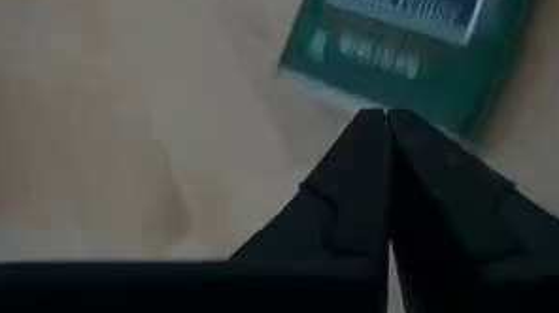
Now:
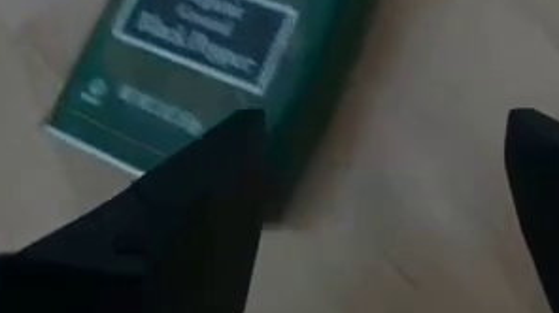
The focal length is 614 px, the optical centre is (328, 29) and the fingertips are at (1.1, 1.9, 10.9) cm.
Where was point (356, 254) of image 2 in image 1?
[545, 173]
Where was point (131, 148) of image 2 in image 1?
[360, 85]
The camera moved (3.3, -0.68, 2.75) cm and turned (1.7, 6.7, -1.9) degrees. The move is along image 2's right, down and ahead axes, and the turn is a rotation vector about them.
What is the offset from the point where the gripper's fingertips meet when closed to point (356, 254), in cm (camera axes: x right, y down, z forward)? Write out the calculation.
In image 1: (545, 173)
Lens distortion: small
Without the rotation = (545, 173) rotated by (-1.7, -6.7, 1.9) degrees = (463, 193)
Parallax in x = 463 - 356 = 107 px
Pixels from centre = 463 - 328 = 135 px
Depth = (focal length · move right - pixels from centre · move ahead) / parallax = (614 · 3.3 - 135 · 2.75) / 107 = (2026.2 - 371.25) / 107 = 1654.95 / 107 = 15.5 cm
Right of the camera = (x - centre x) · depth / focal length = (356 - 328) · 15.5 / 614 = 0.7 cm
Down from the camera = (y - centre y) · depth / focal length = (254 - 29) · 15.5 / 614 = 5.7 cm
From the fingertips = (right, down, depth) - fingertips = (0.7, 5.7, 15.5) - (1.1, 1.9, 10.9) = (-0.4, 3.8, 4.6) cm
Between the fingers? no
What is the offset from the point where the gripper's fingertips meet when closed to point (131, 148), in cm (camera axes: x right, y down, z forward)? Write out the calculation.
In image 1: (360, 85)
Lens distortion: small
Without the rotation = (360, 85) rotated by (-1.7, -6.7, 1.9) degrees = (286, 103)
Parallax in x = 286 - 131 = 155 px
Pixels from centre = 286 - 328 = -42 px
Depth = (focal length · move right - pixels from centre · move ahead) / parallax = (614 · 3.3 - (-42) · 2.75) / 155 = (2026.2 - (-115.5)) / 155 = 2141.7 / 155 = 13.8 cm
Right of the camera = (x - centre x) · depth / focal length = (131 - 328) · 13.8 / 614 = -4.4 cm
Down from the camera = (y - centre y) · depth / focal length = (148 - 29) · 13.8 / 614 = 2.7 cm
From the fingertips = (right, down, depth) - fingertips = (-4.4, 2.7, 13.8) - (1.1, 1.9, 10.9) = (-5.5, 0.8, 2.9) cm
Between the fingers? no
